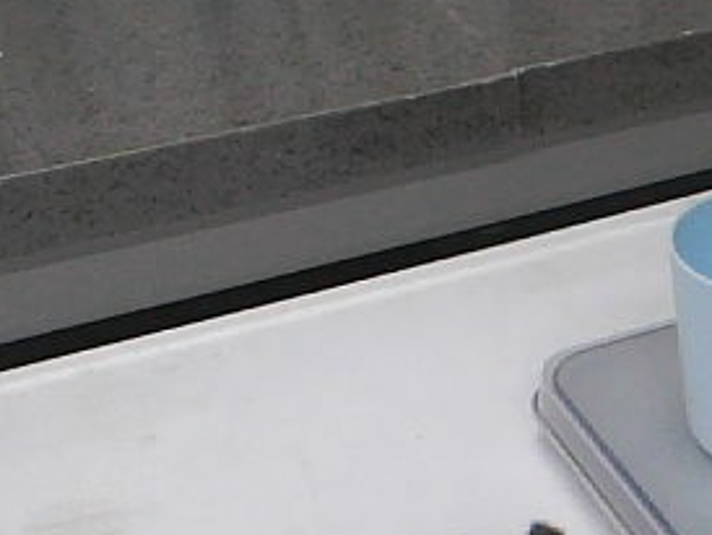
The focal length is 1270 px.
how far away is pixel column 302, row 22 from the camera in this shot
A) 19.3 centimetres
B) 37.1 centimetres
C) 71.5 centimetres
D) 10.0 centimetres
C
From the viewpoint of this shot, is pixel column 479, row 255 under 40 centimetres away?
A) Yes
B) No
B
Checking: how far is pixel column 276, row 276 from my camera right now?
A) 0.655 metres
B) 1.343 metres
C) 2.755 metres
A
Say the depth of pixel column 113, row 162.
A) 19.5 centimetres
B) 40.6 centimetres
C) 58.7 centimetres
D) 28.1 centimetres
C
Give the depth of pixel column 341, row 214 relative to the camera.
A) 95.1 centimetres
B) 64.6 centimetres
B
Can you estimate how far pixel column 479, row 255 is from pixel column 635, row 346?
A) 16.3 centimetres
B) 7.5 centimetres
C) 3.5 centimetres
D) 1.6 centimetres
A
